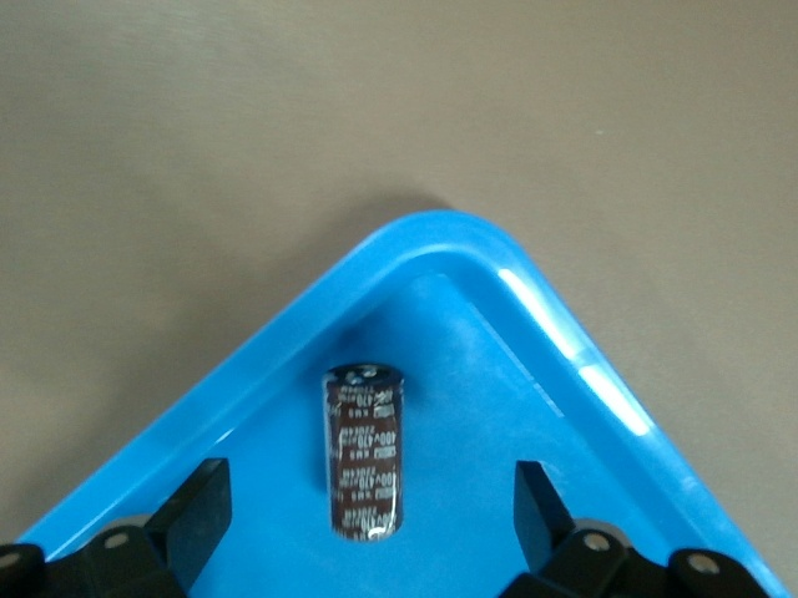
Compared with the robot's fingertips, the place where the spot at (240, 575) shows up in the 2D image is lower.
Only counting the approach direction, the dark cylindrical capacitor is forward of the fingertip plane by 6 mm.
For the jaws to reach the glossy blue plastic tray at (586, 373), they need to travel 75 mm to the right, 37 mm up and 9 mm forward.
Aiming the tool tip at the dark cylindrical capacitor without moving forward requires 3 mm to the left and 10 mm up.
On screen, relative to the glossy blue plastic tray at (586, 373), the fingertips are lower.
